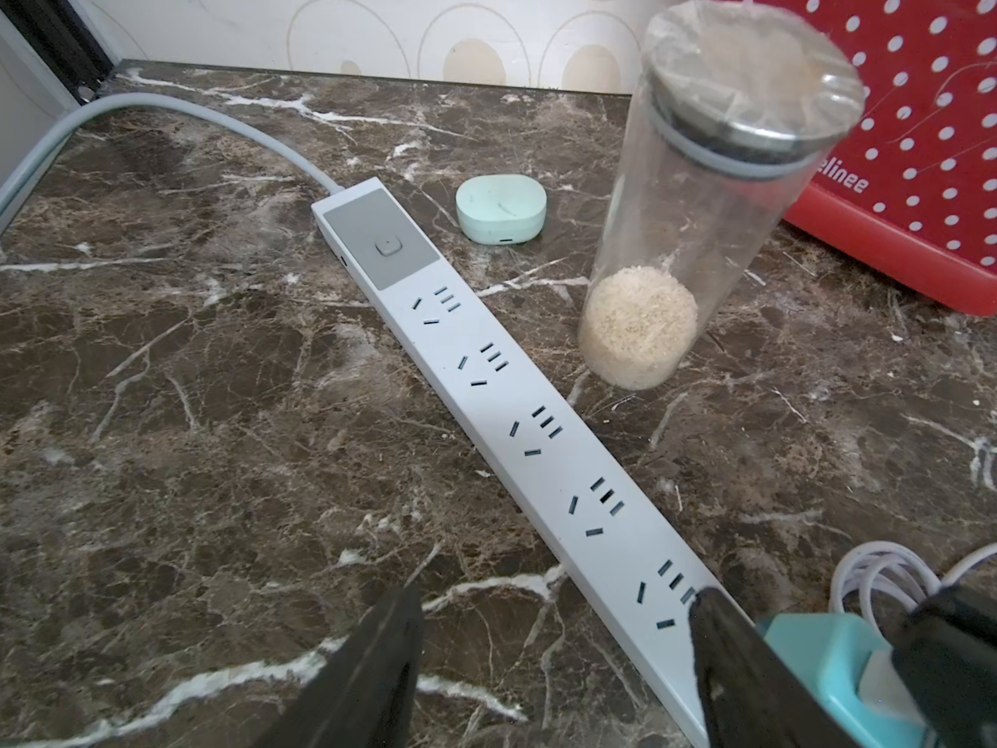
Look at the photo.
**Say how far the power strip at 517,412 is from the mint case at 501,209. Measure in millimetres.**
Somewhere around 134 mm.

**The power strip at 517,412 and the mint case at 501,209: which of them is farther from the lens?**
That would be the mint case.

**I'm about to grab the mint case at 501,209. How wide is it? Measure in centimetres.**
Best guess: 5.8 cm.

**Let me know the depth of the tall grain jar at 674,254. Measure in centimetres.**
It's about 15.8 cm away.

